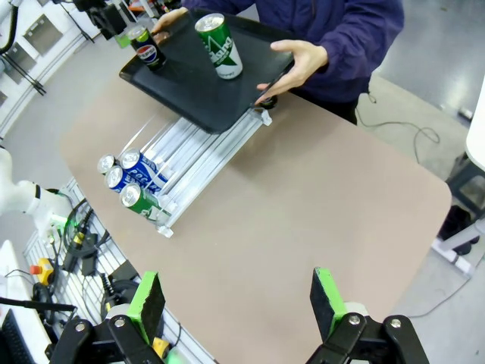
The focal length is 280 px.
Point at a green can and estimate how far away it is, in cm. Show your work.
Location: (139, 200)
Edge pixels: (137, 213), (150, 192)
Apparent span = √((150 - 137)² + (213 - 192)²) = 25 px
True span ≈ 5.1 cm
Distance from the camera = focal length · true span / apparent span = 280 · 5.1 / 25 = 57.1 cm
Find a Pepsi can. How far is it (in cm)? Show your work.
Location: (142, 168)
Edge pixels: (135, 178), (152, 160)
Apparent span = √((152 - 135)² + (178 - 160)²) = 25 px
True span ≈ 5.5 cm
Distance from the camera = focal length · true span / apparent span = 280 · 5.5 / 25 = 61.6 cm
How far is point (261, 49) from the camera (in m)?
0.53
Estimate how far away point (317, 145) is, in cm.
61.2
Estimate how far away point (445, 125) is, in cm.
141.9
